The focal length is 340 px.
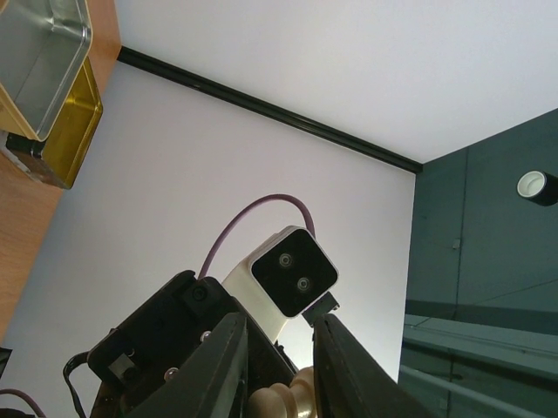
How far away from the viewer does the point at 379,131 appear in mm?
970

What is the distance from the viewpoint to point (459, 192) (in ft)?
8.296

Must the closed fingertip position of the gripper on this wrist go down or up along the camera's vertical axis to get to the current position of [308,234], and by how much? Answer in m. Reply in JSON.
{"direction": "up", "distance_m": 0.020}

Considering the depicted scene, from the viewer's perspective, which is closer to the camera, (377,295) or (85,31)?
(85,31)

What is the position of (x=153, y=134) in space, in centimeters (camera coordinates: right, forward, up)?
(-31.3, 86.4, 19.2)

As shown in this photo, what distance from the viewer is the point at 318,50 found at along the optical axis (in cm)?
72.3

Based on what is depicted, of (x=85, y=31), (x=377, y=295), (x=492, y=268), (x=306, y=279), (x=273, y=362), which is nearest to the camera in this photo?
(x=273, y=362)

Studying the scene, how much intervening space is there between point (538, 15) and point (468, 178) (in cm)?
217.9

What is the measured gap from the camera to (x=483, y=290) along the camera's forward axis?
2.165 metres

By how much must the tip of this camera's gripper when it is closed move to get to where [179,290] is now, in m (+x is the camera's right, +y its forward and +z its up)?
(-0.051, 0.080, -0.007)

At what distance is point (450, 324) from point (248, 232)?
6.624 ft

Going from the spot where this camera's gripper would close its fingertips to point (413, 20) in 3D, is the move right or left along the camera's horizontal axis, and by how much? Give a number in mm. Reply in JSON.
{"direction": "right", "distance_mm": 245}

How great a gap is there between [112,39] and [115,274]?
0.524 metres

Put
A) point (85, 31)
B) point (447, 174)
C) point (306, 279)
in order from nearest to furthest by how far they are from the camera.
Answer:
point (306, 279) < point (85, 31) < point (447, 174)

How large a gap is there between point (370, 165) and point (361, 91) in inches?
11.50

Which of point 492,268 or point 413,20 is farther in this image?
point 492,268

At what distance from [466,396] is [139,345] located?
8.405 ft

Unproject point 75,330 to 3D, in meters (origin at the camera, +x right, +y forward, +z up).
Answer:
(-0.431, 0.725, -0.259)

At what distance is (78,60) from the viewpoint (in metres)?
0.472

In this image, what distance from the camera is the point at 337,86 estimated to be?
82.1cm

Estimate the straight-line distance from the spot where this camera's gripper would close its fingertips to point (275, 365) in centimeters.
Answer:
3.5

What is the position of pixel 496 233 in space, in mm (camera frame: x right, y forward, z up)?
(1428, 2192, -155)

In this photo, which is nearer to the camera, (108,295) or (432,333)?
(108,295)

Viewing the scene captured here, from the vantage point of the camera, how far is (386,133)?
96.7 centimetres

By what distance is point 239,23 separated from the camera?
697 mm

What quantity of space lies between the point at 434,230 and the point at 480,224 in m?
0.368

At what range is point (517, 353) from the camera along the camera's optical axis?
1.903 metres
